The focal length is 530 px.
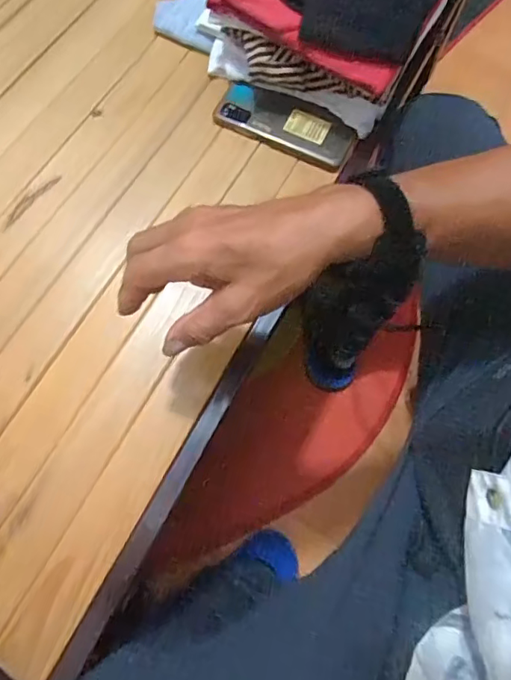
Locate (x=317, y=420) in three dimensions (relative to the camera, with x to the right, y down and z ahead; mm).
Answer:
(98, 119, 888)

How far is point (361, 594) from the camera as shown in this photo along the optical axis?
46.9cm

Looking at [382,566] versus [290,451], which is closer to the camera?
[382,566]

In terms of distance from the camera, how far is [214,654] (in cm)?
48.5

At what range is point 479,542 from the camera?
35.6cm

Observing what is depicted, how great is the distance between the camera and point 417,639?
0.440 m

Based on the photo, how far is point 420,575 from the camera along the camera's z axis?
0.455 meters

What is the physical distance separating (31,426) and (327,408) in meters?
0.495

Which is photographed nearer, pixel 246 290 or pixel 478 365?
pixel 246 290

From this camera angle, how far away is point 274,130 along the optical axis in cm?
58.2

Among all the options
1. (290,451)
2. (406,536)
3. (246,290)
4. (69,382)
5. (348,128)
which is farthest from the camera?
(290,451)

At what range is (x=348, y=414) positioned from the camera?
0.895m

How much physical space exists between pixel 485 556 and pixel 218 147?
46.2 cm

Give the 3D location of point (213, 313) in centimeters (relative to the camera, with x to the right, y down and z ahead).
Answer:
(-2.7, -1.9, 33.9)

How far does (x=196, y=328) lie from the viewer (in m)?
0.348

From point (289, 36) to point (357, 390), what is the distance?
0.566 m

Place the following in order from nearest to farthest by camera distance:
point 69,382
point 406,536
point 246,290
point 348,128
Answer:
1. point 246,290
2. point 406,536
3. point 69,382
4. point 348,128

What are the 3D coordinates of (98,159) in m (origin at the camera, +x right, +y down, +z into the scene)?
(-0.186, -0.215, 0.590)

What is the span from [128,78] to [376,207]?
46.0cm

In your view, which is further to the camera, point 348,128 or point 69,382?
point 348,128

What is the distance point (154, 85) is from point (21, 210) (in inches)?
8.81

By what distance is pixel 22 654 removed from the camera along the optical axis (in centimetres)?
47.2

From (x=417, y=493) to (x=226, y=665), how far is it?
0.665ft
